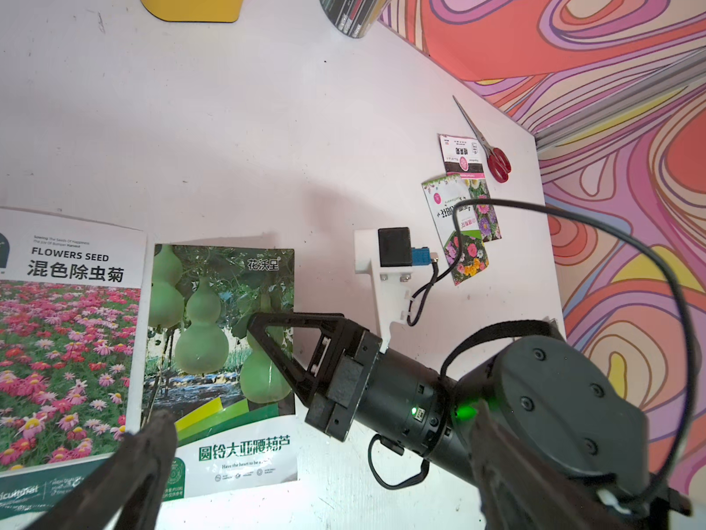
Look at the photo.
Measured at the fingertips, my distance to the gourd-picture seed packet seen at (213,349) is 17 centimeters.
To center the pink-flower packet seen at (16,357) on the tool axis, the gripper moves 19 centimeters to the left and 4 centimeters down.
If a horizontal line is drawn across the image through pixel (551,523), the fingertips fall above it.
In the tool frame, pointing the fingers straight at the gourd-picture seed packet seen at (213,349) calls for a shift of 8 centimeters to the left and 8 centimeters down.
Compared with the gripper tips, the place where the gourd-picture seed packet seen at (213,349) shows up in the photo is higher.
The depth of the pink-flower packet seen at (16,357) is 18 centimeters.
